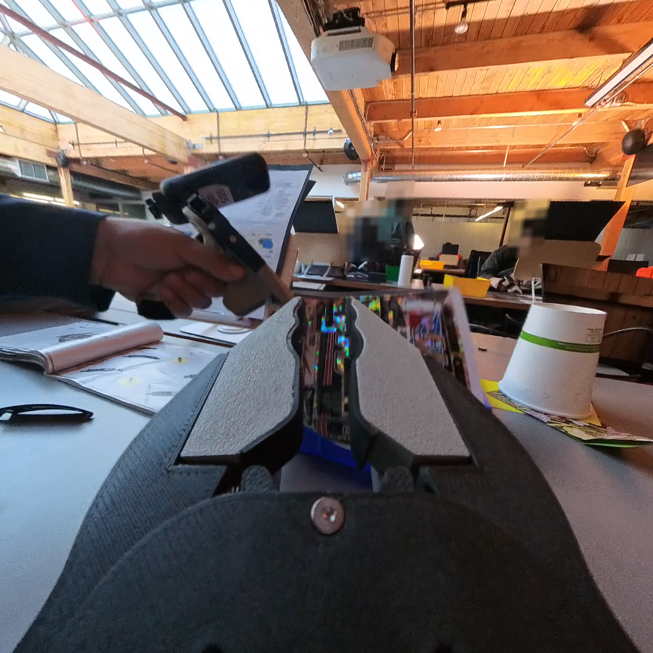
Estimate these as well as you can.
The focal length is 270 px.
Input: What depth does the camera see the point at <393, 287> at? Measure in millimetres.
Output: 1670 millimetres
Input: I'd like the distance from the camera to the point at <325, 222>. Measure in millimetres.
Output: 1646 millimetres
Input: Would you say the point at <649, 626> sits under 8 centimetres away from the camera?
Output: Nope
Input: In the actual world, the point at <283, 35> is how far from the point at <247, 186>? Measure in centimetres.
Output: 668.3 centimetres
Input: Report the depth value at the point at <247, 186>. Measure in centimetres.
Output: 29.9 centimetres
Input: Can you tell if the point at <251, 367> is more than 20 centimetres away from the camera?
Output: Nope
